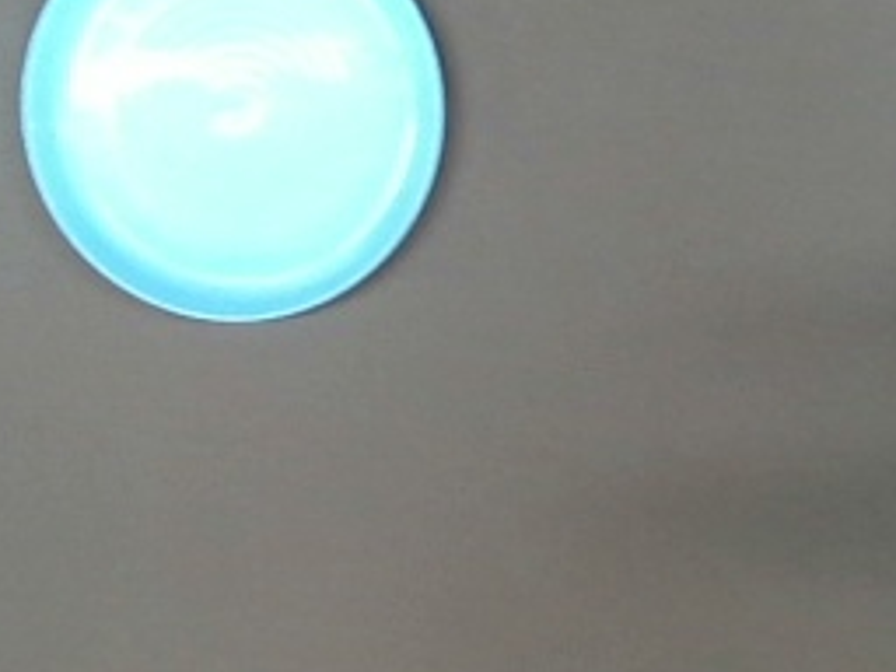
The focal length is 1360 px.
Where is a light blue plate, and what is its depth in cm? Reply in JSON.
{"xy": [232, 110], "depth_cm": 60.3}
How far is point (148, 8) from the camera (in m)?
0.595
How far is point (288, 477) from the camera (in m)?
0.638
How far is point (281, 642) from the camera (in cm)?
65.0
